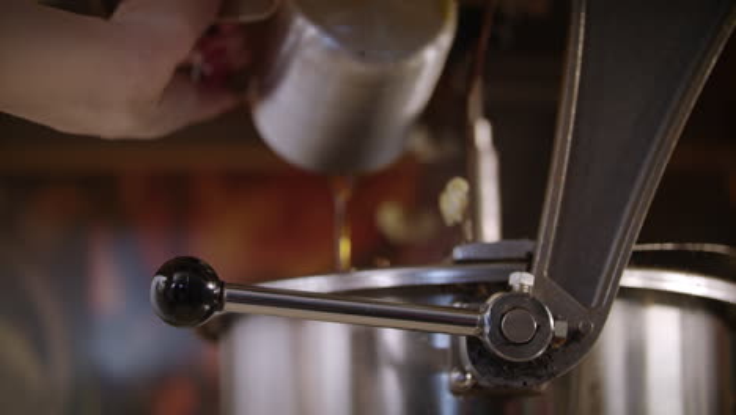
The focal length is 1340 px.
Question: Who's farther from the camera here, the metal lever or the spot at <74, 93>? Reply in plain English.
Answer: Looking at the metal lever and the spot at <74, 93>, the one further back is the spot at <74, 93>.

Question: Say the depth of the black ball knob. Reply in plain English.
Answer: In camera coordinates, the black ball knob has a depth of 619mm.

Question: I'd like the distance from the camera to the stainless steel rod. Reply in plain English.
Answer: The stainless steel rod is at a depth of 642mm.

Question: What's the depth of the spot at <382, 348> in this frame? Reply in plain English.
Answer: Seen from the camera, the spot at <382, 348> lies at a depth of 756mm.

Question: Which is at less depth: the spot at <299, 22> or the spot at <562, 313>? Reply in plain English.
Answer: Of the spot at <299, 22> and the spot at <562, 313>, the lower depth value goes to the spot at <562, 313>.

